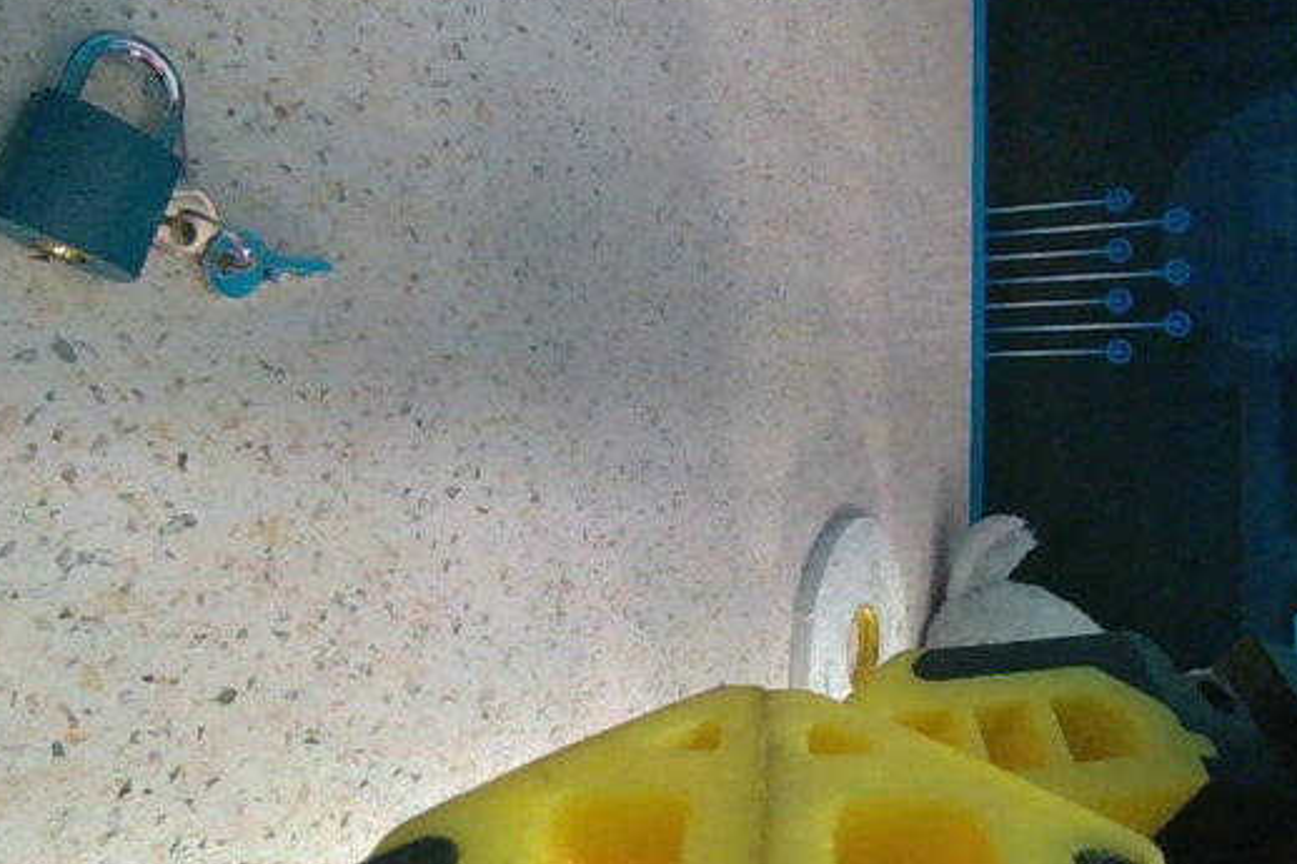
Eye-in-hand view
**If you edit the photo so the white disc near column 852, row 589 and the blue padlock near column 83, row 184 trade places, would the blue padlock near column 83, row 184 then be on the left or right of the white disc near column 852, row 589?**
right

**If the white disc near column 852, row 589 and the blue padlock near column 83, row 184 swapped places, would the white disc near column 852, row 589 look smaller to the camera afterward?**
no

**First claim: the blue padlock near column 83, row 184 is closer to the camera than the white disc near column 852, row 589. Second claim: the white disc near column 852, row 589 is closer to the camera than the blue padlock near column 83, row 184. Which should be rejected, the second claim or the first claim?**
the second claim

**With y growing downward, would a filter keeping objects whose y is greater than the y of the blue padlock near column 83, row 184 keep the white disc near column 852, row 589?**
yes

**Seen through the back of a slide of this image, which side holds the key near column 239, row 264, right or left?**
right

**Picture a shutter sliding down over the image from the top. Which gets covered first: the white disc near column 852, row 589 or the key near column 239, row 264?**
the key

